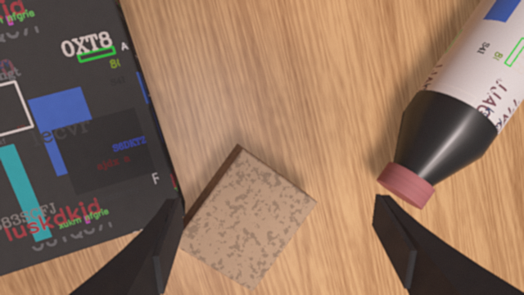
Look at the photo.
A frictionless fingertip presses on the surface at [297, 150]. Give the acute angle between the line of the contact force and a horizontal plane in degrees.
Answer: 90 deg
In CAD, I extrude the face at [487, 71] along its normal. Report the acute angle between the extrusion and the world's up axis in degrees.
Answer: 33 deg
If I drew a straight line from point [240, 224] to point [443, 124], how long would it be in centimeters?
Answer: 12.0 cm
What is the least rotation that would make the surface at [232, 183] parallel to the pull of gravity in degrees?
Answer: 90 deg
